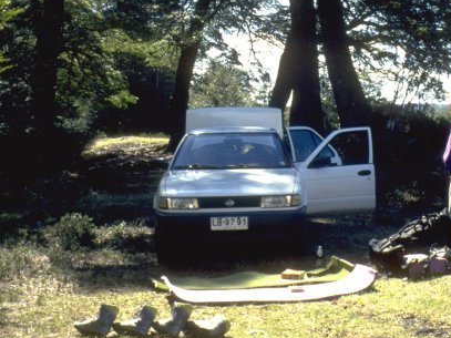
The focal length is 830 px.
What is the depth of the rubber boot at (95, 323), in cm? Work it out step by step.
Opposite edges: (79, 334), (118, 308)
Physical size ≈ 37.3 cm
Size in pixels = sqrt((118 - 79)^2 + (334 - 308)^2) = 47 px
Depth = focal length * physical size / size in pixels = 830 * 37.3 / 47 = 658.7 cm
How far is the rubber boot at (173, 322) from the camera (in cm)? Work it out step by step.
Opposite edges: (159, 336), (191, 306)
Physical size ≈ 35.2 cm
Size in pixels = sqrt((191 - 159)^2 + (336 - 306)^2) = 44 px
Depth = focal length * physical size / size in pixels = 830 * 35.2 / 44 = 664.0 cm
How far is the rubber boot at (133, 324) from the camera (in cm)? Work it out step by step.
Opposite edges: (115, 331), (156, 309)
Physical size ≈ 37.3 cm
Size in pixels = sqrt((156 - 115)^2 + (331 - 309)^2) = 47 px
Depth = focal length * physical size / size in pixels = 830 * 37.3 / 47 = 658.7 cm
